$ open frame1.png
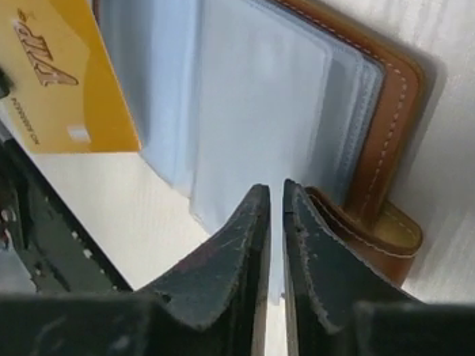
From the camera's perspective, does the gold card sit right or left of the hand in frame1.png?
left

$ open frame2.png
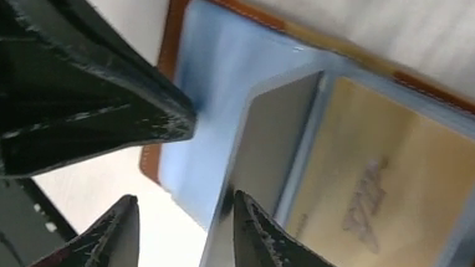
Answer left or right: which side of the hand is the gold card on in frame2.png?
right

